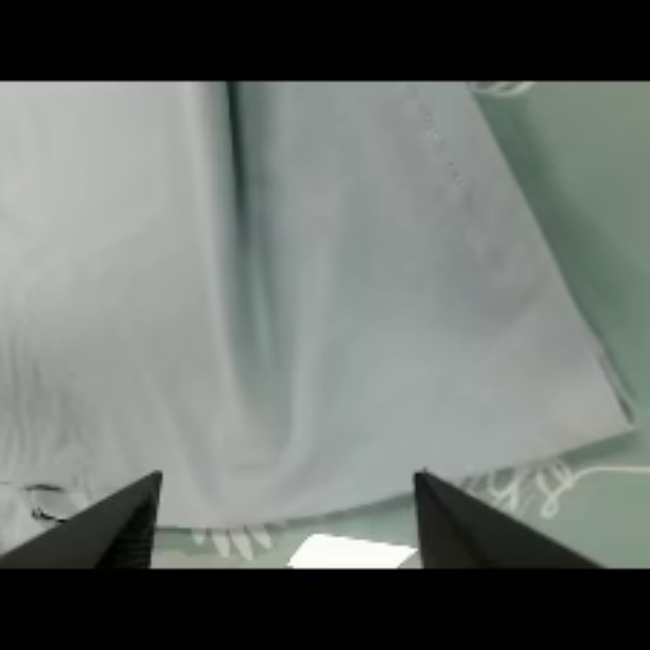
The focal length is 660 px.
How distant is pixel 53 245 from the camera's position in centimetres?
39.4

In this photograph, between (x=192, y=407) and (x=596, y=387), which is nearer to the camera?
(x=596, y=387)

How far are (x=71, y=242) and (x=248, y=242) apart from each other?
5.67 inches

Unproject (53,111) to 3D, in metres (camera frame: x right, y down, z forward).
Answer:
(-0.121, -0.132, 0.352)

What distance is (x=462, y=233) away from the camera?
217 millimetres

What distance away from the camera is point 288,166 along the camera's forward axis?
0.256m

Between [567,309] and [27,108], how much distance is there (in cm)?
30.6

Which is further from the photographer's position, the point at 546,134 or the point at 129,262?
the point at 129,262

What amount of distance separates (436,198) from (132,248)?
0.586ft

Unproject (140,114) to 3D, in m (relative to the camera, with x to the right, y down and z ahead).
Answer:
(-0.065, -0.114, 0.308)

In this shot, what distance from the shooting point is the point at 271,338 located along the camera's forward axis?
0.962 ft

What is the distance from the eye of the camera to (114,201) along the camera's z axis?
1.119 feet

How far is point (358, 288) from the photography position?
252 millimetres

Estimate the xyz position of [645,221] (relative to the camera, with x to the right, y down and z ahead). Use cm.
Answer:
(9.8, -3.8, 18.1)

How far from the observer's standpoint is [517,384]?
0.221 metres

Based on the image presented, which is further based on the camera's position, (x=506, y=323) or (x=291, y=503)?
(x=291, y=503)

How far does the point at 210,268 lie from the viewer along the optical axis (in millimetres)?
303

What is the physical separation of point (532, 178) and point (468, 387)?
2.90 inches

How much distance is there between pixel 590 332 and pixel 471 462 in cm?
6.6

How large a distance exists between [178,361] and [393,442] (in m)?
0.131

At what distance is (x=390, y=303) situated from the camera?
0.802ft
